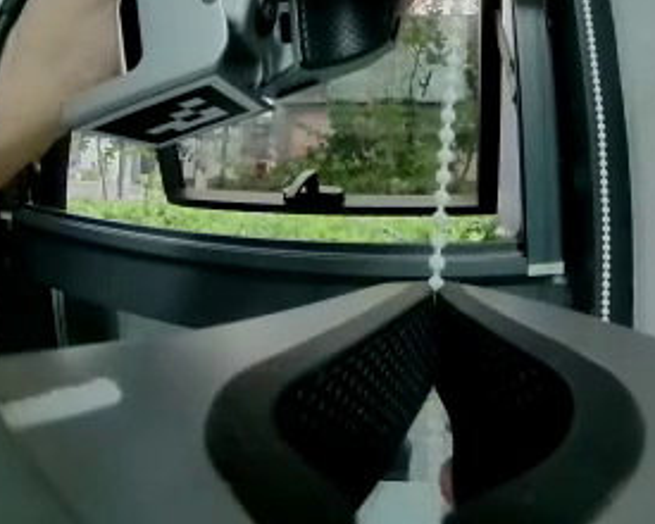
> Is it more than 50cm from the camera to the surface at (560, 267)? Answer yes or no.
No.
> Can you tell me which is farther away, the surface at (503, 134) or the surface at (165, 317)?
The surface at (503, 134).
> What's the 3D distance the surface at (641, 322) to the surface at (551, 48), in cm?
25.2cm.
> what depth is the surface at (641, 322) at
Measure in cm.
22.5cm.
